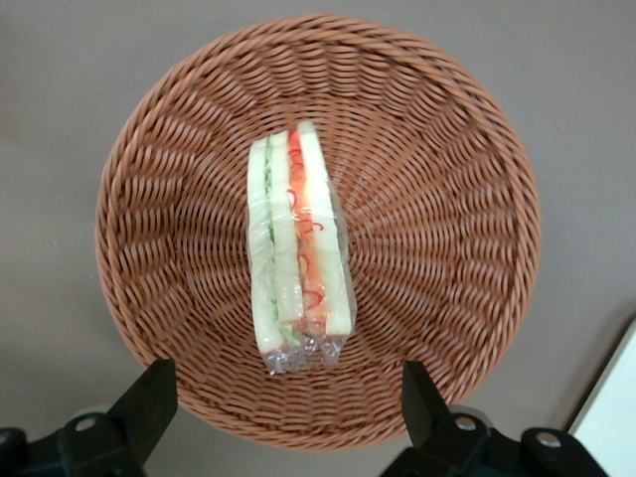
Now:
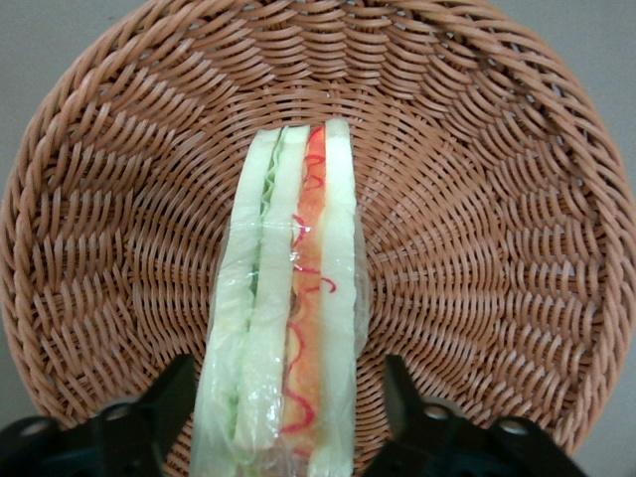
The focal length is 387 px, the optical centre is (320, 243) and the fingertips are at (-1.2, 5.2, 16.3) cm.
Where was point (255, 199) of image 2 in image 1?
[261, 186]
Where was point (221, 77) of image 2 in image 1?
[219, 110]
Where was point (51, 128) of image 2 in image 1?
[119, 170]
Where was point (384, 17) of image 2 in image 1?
[320, 48]
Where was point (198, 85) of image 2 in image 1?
[205, 120]
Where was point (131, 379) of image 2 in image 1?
[200, 341]
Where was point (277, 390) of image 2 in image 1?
[298, 288]
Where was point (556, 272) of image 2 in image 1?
[484, 195]
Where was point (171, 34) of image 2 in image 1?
[184, 91]
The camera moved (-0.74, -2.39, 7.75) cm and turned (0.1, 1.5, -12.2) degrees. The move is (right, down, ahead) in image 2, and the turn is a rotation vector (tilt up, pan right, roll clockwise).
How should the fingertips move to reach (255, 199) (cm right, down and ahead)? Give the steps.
Match in image 1: (261, 186)
Lens distortion: small
With the camera's turn undone = (261, 186) rotated by (-0.1, -1.5, 12.2) degrees = (264, 174)
Parallax in y = 174 − 199 = -25 px
Pixels from centre = 174 − 243 = -69 px
Depth = (focal length × move down − pixels from centre × move ahead) ÷ parallax = (387 × (-2.39) − (-69) × 7.75) ÷ (-25) = (-924.93 − (-534.75)) ÷ (-25) = -390.18 ÷ (-25) = 15.6 cm
Right of the camera = (x − centre x) × depth ÷ focal length = (255 − 320) × 15.6 ÷ 387 = -2.6 cm
Down from the camera = (y − centre y) × depth ÷ focal length = (199 − 243) × 15.6 ÷ 387 = -1.8 cm
Offset = (right, down, depth) − fingertips = (-2.6, -1.8, 15.6) − (-1.2, 5.2, 16.3) = (-1.4, -7.0, -0.7) cm
Between the fingers? no
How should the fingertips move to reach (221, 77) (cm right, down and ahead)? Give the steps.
Match in image 1: (219, 110)
Lens distortion: small
With the camera's turn undone = (219, 110) rotated by (-0.1, -1.5, 12.2) degrees = (239, 90)
Parallax in x = 239 − 221 = 18 px
Pixels from centre = 239 − 320 = -81 px
Depth = (focal length × move right − pixels from centre × move ahead) ÷ parallax = (387 × (-0.74) − (-81) × 7.75) ÷ 18 = (-286.38 − (-627.75)) ÷ 18 = 341.37 ÷ 18 = 19.0 cm
Right of the camera ≈ -4.9 cm
Down from the camera ≈ -8.3 cm
Offset = (right, down, depth) − fingertips = (-4.9, -8.3, 19.0) − (-1.2, 5.2, 16.3) = (-3.7, -13.5, 2.7) cm
Between the fingers? no
